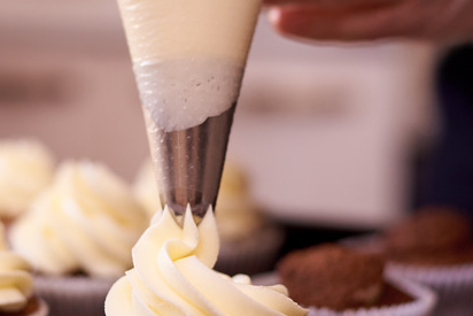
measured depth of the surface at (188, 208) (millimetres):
425
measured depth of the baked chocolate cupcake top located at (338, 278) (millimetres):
517
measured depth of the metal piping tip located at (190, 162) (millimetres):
416
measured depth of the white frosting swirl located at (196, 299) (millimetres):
415
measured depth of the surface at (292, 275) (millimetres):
525
